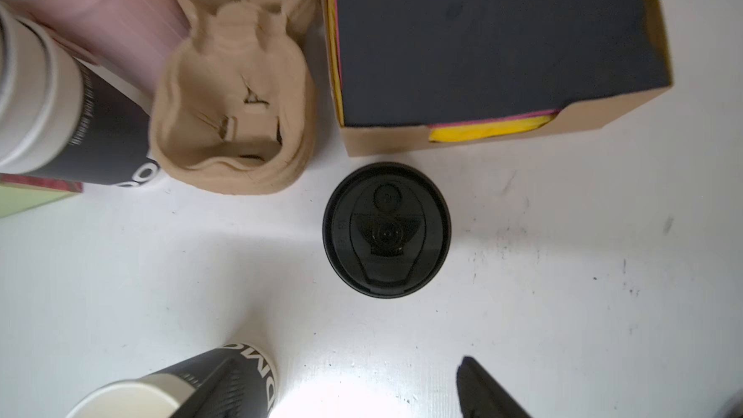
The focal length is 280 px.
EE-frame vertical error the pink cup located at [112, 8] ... up: 12 cm
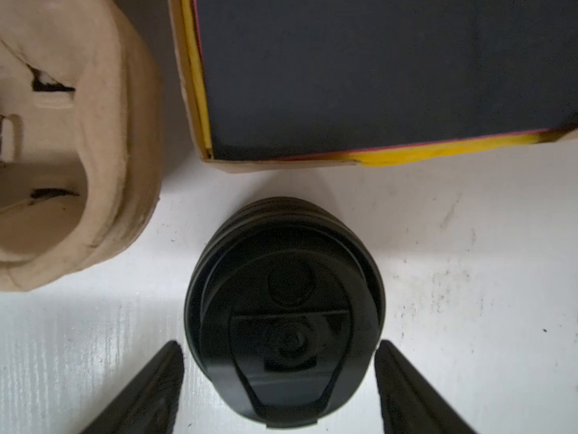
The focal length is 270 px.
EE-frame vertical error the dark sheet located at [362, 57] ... up: 9 cm
